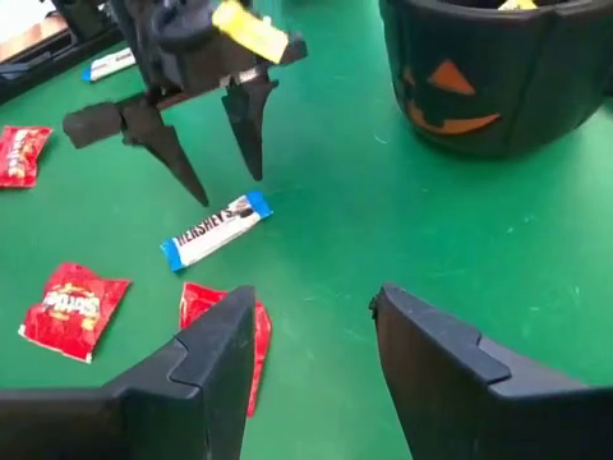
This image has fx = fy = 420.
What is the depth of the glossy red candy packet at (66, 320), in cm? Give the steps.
Physical span ≈ 6.8 cm
Edge pixels: (53, 349), (91, 271)
Span in the image = sqrt((91 - 53)^2 + (349 - 271)^2) = 87 px
Distance from the camera = focal length * physical span / span in the image = 420 * 6.8 / 87 = 32.8 cm
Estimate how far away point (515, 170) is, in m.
0.312
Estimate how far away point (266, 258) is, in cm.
32.7
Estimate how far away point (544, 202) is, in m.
0.293
